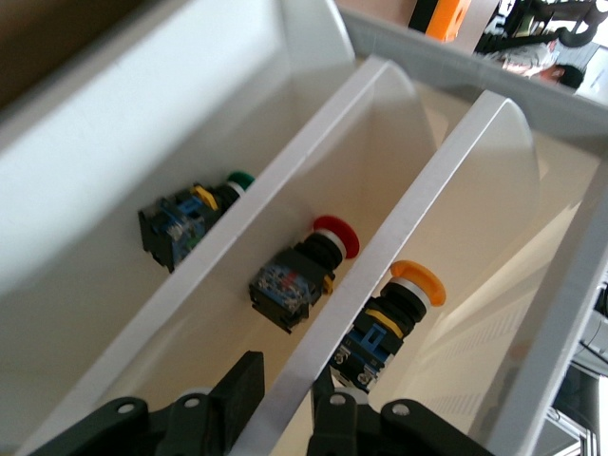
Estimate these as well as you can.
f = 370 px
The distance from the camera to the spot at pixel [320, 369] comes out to 129 millimetres.
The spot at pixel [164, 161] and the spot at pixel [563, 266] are 193 millimetres apart.
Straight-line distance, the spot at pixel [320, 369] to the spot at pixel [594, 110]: 164 millimetres.
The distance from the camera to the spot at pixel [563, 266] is 146 millimetres.
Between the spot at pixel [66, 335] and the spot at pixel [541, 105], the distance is 274 millimetres.
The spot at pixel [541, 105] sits 173 millimetres from the camera.
